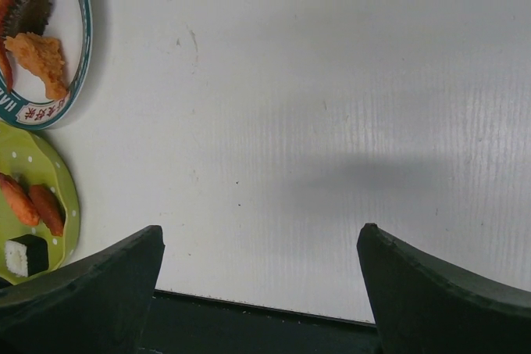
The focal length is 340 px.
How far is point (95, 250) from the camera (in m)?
0.374
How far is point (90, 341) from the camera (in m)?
0.086
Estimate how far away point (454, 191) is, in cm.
22.4
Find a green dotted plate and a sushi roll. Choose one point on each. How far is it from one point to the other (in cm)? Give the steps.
Green dotted plate: pixel (30, 160), depth ≈ 38.2 cm
Sushi roll: pixel (27, 257), depth ≈ 37.3 cm
Gap across the image ≈ 10.9 cm
Depth gap = 38.2 − 37.3 = 0.9 cm
Distance = √(gap across the image² + depth gap²) = √(10.9² + 0.9²) = 10.9 cm
